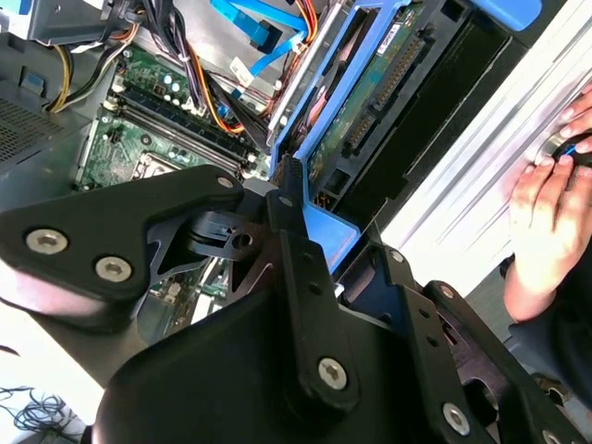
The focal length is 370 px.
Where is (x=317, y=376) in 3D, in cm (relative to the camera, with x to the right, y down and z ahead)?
(0.4, 2.7, 6.4)

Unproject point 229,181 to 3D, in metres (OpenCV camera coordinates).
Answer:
(-0.020, -0.011, 0.113)

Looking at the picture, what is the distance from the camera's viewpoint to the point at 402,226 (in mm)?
464

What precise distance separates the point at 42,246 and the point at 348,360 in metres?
0.06

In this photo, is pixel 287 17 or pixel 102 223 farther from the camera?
pixel 287 17

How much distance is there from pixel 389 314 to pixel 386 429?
1.47 inches

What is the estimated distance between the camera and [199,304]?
474 mm

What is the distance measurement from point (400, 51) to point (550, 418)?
0.12 metres

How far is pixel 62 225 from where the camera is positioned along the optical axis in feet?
0.23

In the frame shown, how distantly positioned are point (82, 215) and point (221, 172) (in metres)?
0.05

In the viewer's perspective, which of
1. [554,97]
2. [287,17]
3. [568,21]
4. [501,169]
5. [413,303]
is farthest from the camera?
[501,169]

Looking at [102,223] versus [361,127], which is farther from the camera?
[361,127]

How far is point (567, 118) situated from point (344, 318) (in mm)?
432

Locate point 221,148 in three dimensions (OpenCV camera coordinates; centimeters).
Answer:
(-7.5, -7.3, 37.8)

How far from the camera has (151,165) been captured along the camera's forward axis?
39.7 centimetres

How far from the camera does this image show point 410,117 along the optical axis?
0.13 metres

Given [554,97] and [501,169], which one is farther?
[501,169]

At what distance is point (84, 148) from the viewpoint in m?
0.40

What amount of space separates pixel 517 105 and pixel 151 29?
381 mm

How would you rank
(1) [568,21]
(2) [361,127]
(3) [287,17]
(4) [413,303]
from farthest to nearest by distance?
1. (1) [568,21]
2. (3) [287,17]
3. (2) [361,127]
4. (4) [413,303]

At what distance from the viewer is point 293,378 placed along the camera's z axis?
6.4cm

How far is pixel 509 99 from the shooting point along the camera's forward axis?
1.271 feet

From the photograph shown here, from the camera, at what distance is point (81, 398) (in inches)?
2.47
